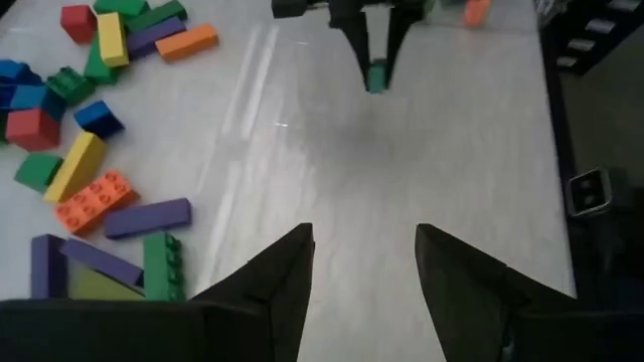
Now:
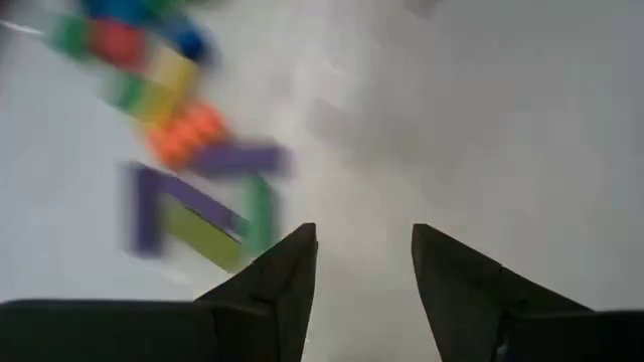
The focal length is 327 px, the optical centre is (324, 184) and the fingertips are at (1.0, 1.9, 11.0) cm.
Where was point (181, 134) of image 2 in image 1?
[86, 202]
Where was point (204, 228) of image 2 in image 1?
[111, 287]
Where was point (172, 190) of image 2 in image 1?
[77, 254]
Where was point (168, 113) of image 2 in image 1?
[74, 184]
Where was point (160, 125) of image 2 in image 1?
[66, 196]
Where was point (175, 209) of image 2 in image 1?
[81, 272]
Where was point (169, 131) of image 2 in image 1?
[75, 200]
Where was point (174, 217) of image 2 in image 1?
[80, 280]
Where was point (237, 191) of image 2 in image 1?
[146, 248]
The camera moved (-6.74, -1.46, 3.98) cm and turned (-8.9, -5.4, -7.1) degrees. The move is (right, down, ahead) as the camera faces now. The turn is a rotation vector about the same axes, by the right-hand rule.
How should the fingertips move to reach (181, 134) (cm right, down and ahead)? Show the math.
Same point in image 1: (86, 202)
Lens distortion: small
Corrected for the turn = (86, 202) rotated by (8.9, 5.4, 7.1) degrees = (131, 125)
Disparity in x = 131 - 181 = -50 px
Pixels from centre = 131 - 324 = -193 px
Depth = (focal length * move right - pixels from centre * move ahead) / disparity = (327 * (-6.74) - (-193) * 3.98) / (-50) = (-2203.98 - (-768.14)) / (-50) = -1435.84 / (-50) = 28.7 cm
Right of the camera = (x - centre x) * depth / focal length = (181 - 324) * 28.7 / 327 = -12.6 cm
Down from the camera = (y - centre y) * depth / focal length = (134 - 184) * 28.7 / 327 = -4.4 cm
From the fingertips = (right, down, depth) - fingertips = (-12.6, -4.4, 28.7) - (1.0, 1.9, 11.0) = (-13.6, -6.3, 17.7) cm
Would the fingertips close on that exact spot? no
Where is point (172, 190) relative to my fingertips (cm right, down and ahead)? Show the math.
Same point in image 1: (77, 254)
Lens distortion: small
Corrected for the turn = (77, 254) rotated by (8.9, 5.4, 7.1) degrees = (122, 173)
Disparity in x = 122 - 172 = -50 px
Pixels from centre = 122 - 324 = -202 px
Depth = (focal length * move right - pixels from centre * move ahead) / disparity = (327 * (-6.74) - (-202) * 3.98) / (-50) = (-2203.98 - (-803.96)) / (-50) = -1400.02 / (-50) = 28.0 cm
Right of the camera = (x - centre x) * depth / focal length = (172 - 324) * 28.0 / 327 = -13.0 cm
Down from the camera = (y - centre y) * depth / focal length = (190 - 184) * 28.0 / 327 = 0.5 cm
From the fingertips = (right, down, depth) - fingertips = (-13.0, 0.5, 28.0) - (1.0, 1.9, 11.0) = (-14.0, -1.4, 17.0) cm
Would the fingertips close on that exact spot? no
